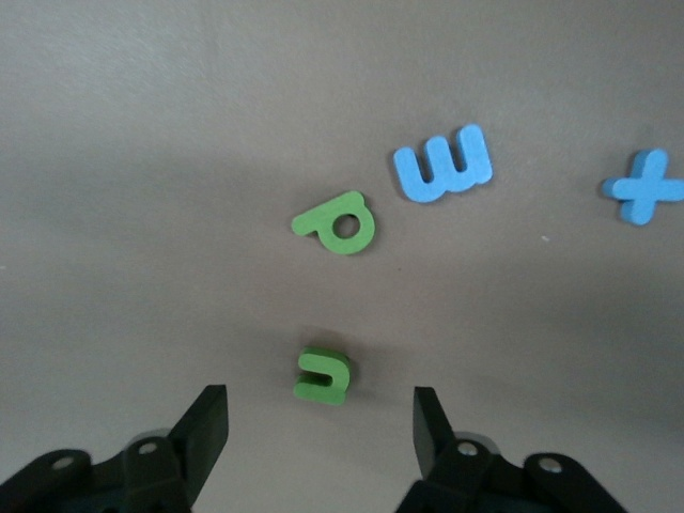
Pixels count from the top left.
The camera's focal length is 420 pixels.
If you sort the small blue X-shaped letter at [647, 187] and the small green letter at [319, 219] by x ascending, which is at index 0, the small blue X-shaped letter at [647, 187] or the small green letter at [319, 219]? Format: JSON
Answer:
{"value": "the small green letter"}
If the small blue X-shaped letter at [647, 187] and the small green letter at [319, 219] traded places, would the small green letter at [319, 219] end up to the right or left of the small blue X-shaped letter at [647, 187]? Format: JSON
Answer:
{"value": "right"}
